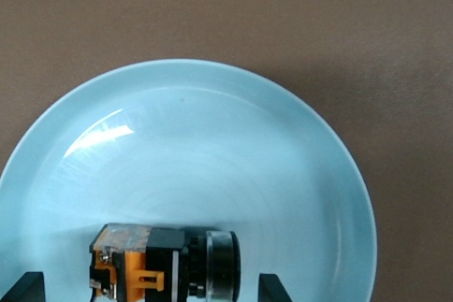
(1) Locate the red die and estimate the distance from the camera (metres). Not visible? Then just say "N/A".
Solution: N/A
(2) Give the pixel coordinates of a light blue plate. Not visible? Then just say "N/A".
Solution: (181, 106)
